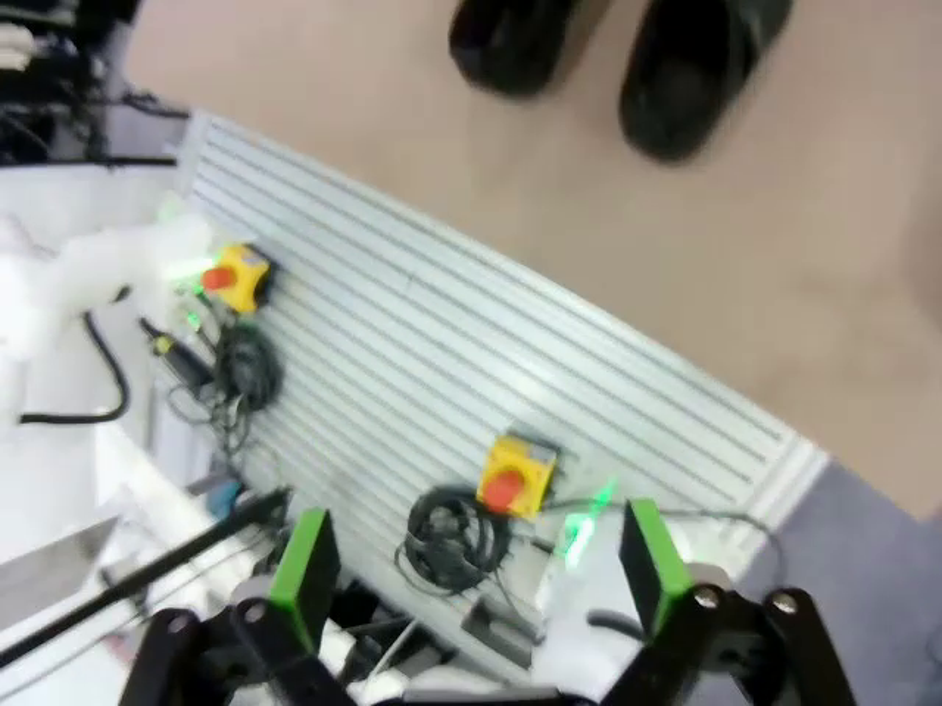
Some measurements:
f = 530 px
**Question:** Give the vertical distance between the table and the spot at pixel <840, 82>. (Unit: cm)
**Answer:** It's 13.5 cm up.

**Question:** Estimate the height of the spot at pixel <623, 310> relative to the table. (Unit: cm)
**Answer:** Its height is 13.4 cm.

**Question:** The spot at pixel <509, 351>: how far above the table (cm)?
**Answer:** Its height is 0.0 cm.

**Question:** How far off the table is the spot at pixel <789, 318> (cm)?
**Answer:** It's 13.4 cm up.

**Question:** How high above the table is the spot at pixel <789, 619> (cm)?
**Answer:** Its height is 48.2 cm.

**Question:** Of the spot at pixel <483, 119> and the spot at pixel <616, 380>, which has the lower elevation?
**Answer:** It's the spot at pixel <616, 380>.

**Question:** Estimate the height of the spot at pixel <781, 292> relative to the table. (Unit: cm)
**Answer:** It's 13.4 cm up.

